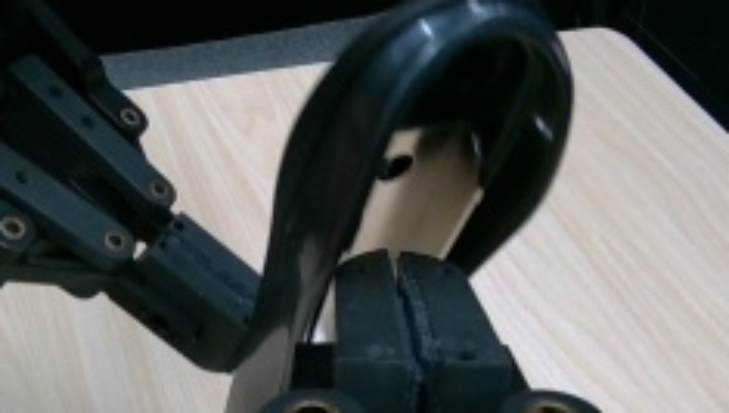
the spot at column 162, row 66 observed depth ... 1324 mm
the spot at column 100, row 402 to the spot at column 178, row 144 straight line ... 174 mm
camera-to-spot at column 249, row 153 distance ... 423 mm
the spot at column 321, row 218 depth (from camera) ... 86 mm
